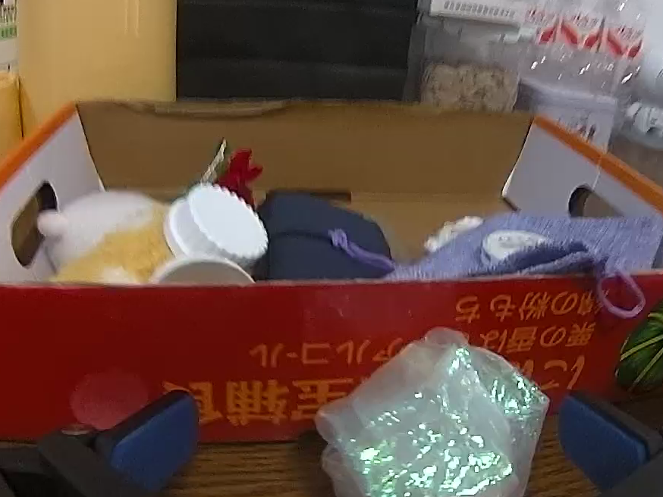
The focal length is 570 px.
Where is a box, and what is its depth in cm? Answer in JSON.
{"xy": [26, 356], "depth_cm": 15.1}
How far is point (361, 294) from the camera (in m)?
0.16
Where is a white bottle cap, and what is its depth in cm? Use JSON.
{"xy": [208, 223], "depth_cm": 20.1}
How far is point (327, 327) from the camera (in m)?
0.17
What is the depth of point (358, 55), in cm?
53.8
